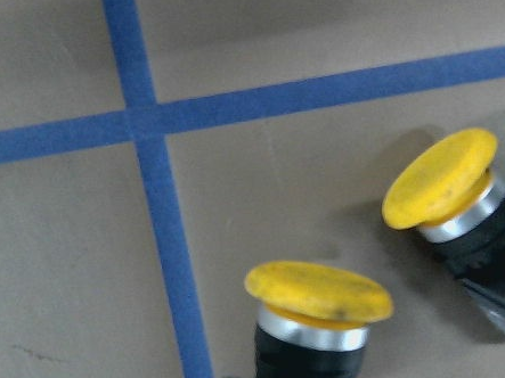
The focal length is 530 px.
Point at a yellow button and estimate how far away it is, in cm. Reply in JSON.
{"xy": [446, 178], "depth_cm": 15.2}
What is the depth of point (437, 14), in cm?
17.5
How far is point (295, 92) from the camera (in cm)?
17.5
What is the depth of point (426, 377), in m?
0.193
